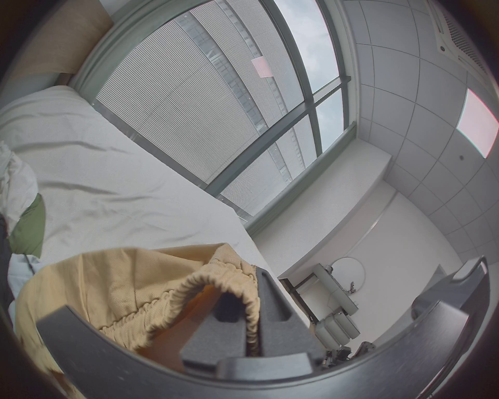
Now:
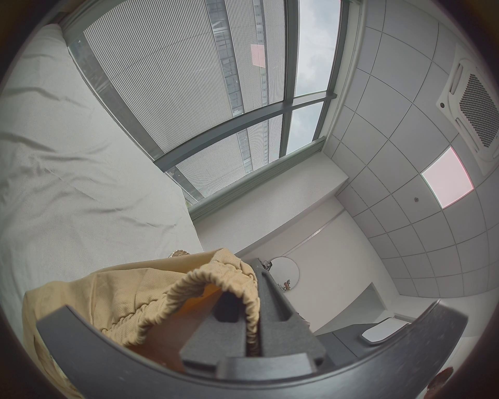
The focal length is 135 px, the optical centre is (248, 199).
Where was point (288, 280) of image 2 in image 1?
[352, 282]
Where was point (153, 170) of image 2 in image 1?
[206, 197]
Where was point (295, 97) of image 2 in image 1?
[314, 93]
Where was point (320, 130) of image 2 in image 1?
[348, 116]
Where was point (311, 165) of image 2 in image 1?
[351, 155]
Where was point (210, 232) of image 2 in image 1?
[267, 246]
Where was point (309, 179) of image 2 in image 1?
[353, 170]
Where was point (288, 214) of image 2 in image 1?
[342, 211]
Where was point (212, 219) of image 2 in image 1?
[267, 233]
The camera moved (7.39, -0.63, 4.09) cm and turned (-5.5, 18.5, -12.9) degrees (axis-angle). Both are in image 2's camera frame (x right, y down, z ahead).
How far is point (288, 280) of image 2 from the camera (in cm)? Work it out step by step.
Match in image 1: (352, 282)
Lens distortion: too large to triangulate
Depth ≈ 225.9 cm
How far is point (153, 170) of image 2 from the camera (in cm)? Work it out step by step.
Match in image 1: (206, 197)
Lens distortion: too large to triangulate
Depth ≈ 98.4 cm
